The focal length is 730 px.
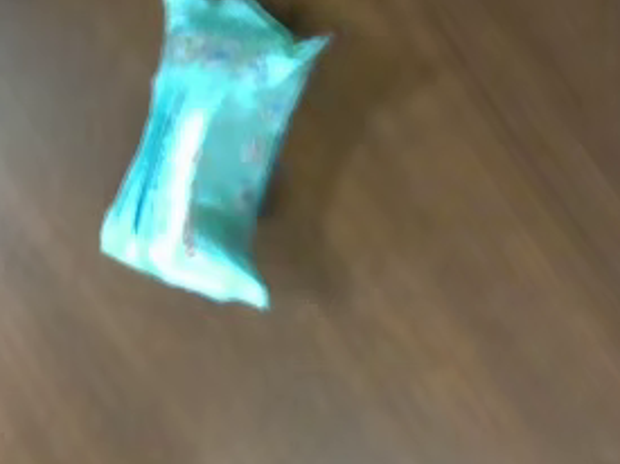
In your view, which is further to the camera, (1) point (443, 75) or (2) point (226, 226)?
(1) point (443, 75)

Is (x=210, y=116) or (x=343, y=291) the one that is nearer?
(x=210, y=116)

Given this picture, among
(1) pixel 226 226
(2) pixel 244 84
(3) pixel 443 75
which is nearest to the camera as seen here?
(2) pixel 244 84

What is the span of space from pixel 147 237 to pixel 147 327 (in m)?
0.062

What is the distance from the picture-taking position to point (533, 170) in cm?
31.9

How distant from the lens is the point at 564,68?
12.42 inches

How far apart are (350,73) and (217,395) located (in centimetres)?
15.2

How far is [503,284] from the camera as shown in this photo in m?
0.323

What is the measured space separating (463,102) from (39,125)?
0.598 ft

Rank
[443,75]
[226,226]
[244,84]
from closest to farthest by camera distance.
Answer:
[244,84], [226,226], [443,75]

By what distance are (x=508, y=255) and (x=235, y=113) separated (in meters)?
0.127

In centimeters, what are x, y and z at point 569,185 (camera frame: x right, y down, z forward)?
(10.0, -1.8, 31.9)

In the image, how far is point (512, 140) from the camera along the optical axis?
318 millimetres

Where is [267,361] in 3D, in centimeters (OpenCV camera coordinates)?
(-2.0, 5.8, 32.8)

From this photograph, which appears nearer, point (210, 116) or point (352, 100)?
point (210, 116)

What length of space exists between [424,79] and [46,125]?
6.48 inches

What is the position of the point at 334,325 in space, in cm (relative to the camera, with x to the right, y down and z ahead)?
(0.9, 4.1, 32.6)

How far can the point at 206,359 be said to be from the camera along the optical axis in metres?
0.329

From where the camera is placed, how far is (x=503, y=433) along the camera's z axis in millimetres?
329

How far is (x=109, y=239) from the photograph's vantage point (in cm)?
31.0

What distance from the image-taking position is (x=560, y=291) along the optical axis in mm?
323

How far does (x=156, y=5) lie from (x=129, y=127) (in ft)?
0.176

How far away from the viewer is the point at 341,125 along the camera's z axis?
31.8 centimetres
